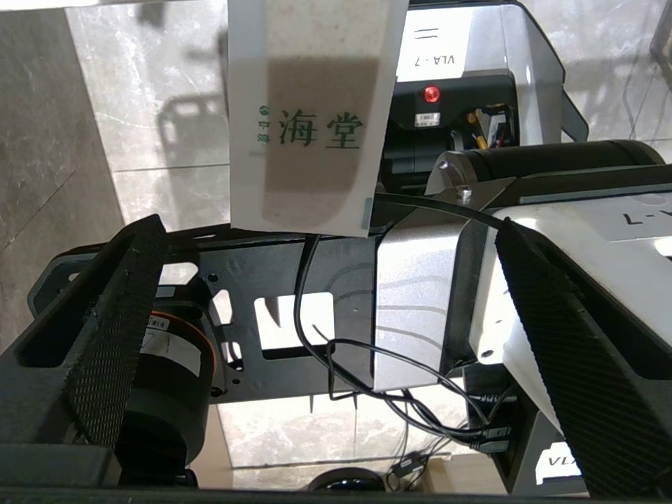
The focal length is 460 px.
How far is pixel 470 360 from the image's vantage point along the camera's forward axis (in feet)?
1.282

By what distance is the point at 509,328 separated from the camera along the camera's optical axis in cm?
35.5

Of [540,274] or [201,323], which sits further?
[201,323]

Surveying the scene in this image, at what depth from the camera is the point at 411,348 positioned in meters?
0.340

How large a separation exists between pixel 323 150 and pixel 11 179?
0.699 metres

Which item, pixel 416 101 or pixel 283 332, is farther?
pixel 416 101

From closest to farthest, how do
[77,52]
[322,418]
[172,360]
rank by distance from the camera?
[172,360], [77,52], [322,418]

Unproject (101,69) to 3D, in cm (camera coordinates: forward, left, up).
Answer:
(88.0, 47.6, 37.0)

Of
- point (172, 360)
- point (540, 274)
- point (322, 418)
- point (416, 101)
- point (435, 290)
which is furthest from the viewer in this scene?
point (322, 418)

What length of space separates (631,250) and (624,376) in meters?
0.223

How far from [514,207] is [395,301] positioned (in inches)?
4.01

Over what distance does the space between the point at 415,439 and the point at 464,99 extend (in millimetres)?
1345

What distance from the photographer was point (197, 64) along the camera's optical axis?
90.4 centimetres

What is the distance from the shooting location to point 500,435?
1.379 ft

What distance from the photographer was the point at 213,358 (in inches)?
12.05

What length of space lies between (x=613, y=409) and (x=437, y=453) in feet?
6.150

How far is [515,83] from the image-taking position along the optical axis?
0.760m

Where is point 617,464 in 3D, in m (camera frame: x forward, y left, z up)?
(0.083, -0.049, -0.037)

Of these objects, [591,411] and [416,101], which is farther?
[416,101]

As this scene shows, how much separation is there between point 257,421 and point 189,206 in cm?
84.4

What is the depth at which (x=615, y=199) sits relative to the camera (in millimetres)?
321

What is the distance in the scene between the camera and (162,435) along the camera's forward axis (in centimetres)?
23.3

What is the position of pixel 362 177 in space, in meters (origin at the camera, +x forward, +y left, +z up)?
(0.120, -0.007, 0.020)
